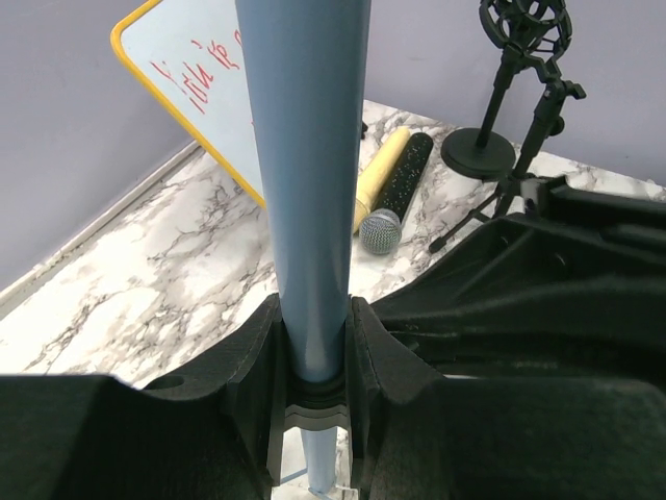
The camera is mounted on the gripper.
Would the whiteboard located at <179, 46> get closer to the centre if the camera's view shifted left?
=> yes
Sorting the image centre and the whiteboard located at <179, 46> by x ascending, which comes first, the centre or the object?
=> the object
